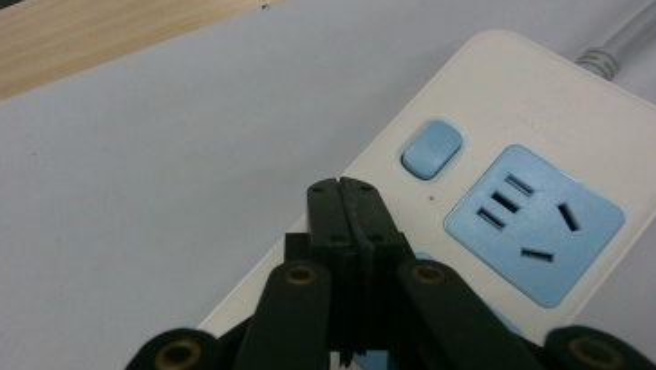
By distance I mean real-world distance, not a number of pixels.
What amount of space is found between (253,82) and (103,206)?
0.08m

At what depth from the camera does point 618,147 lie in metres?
0.11

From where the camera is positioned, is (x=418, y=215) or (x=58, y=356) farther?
(x=58, y=356)

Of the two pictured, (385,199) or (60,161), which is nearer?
(385,199)

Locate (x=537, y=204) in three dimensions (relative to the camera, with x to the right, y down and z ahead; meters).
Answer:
(0.056, 0.005, 0.109)

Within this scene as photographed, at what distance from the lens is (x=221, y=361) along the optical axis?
0.06m

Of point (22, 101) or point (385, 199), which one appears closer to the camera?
point (385, 199)

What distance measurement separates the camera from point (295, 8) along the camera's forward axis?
183 mm

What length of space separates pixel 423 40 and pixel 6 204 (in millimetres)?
196

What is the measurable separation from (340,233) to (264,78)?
0.11 m

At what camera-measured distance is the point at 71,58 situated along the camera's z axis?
217mm

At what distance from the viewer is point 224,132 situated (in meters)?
0.16

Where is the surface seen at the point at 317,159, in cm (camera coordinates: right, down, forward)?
(-0.4, -1.0, 15.5)

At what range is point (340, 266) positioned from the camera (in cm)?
7.7

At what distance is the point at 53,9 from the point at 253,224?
209 millimetres

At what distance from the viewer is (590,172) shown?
0.361ft

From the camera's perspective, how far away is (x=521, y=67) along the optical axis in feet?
0.41
